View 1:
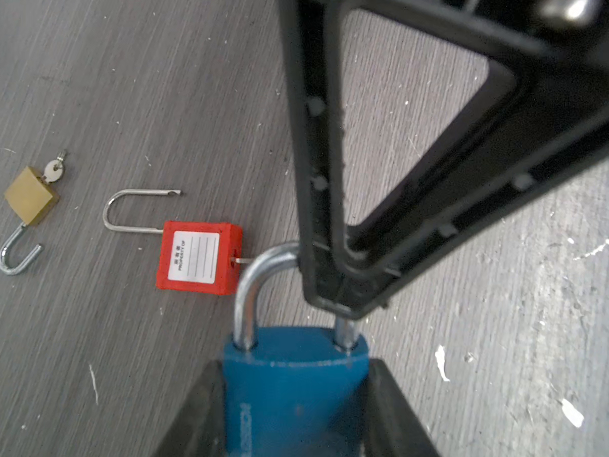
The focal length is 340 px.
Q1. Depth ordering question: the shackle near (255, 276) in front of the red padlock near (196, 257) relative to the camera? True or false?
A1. true

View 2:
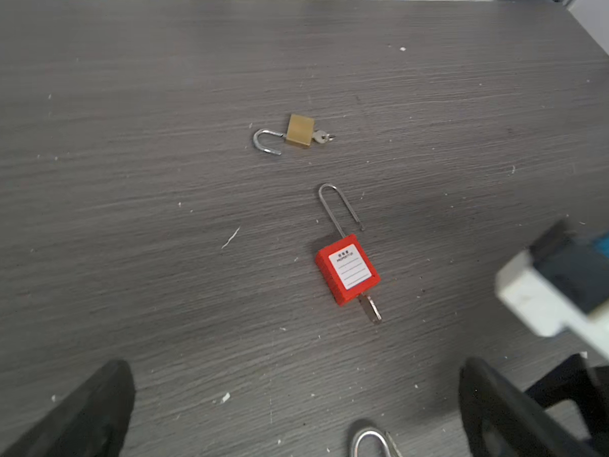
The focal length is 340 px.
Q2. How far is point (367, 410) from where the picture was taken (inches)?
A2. approx. 11.0 inches

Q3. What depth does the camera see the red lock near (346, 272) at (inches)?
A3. approx. 11.7 inches

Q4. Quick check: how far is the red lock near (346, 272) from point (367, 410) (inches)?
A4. approx. 3.8 inches

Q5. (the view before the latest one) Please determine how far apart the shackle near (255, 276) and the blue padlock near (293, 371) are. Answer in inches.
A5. approx. 0.9 inches

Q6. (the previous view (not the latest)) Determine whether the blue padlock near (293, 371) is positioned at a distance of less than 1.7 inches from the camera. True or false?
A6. false

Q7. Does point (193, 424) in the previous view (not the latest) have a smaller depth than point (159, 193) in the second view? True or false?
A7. true

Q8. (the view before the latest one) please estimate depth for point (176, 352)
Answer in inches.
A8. approx. 8.7 inches

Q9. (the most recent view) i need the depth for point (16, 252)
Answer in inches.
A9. approx. 10.6 inches

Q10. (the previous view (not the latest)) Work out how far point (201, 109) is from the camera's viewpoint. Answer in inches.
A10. approx. 9.3 inches

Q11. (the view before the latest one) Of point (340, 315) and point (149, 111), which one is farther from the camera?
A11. point (149, 111)

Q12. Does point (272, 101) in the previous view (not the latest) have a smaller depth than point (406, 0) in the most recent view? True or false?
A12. true

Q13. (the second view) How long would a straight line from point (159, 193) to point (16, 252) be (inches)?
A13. approx. 4.6 inches

